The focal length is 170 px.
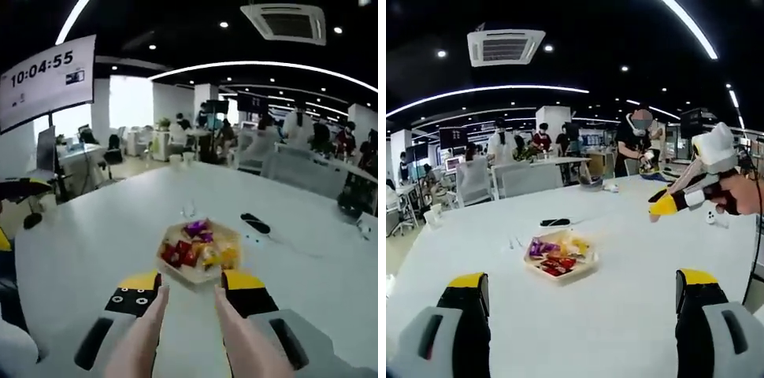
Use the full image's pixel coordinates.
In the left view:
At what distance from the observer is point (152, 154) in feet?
14.19

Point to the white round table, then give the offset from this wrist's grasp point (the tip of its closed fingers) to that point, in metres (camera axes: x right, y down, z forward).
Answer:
[94, 236], offset (-0.299, 0.081, 0.306)

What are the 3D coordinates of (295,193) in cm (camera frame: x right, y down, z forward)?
(56.1, 1.8, 74.9)

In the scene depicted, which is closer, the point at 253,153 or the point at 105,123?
the point at 253,153

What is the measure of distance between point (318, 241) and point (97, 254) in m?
0.67

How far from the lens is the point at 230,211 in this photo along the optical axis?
587 mm

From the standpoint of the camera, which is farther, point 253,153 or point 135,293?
point 253,153

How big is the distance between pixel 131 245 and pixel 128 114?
5.34 metres

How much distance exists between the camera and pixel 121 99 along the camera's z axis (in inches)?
173.31

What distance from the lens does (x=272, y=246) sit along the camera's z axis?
0.41m

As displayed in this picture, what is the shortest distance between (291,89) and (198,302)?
5973 mm

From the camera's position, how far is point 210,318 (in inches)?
9.24

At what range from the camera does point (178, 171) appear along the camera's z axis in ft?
3.30

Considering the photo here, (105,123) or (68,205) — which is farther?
(105,123)

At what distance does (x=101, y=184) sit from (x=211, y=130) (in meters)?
3.05

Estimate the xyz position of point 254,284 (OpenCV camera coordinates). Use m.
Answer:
(0.038, 0.056, 0.081)

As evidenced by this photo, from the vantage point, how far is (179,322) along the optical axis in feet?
0.75

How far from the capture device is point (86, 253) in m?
0.37
